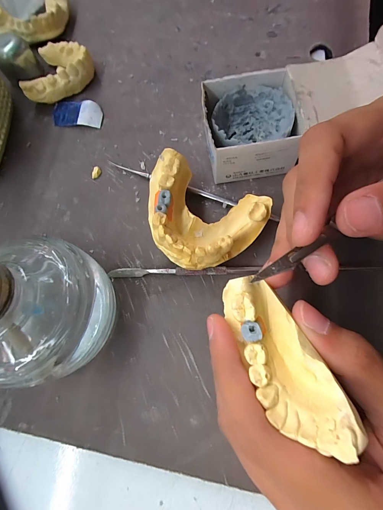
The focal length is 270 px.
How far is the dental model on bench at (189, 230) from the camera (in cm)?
15.8
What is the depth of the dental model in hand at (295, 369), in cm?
9.7
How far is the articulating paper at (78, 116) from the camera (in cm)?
20.9
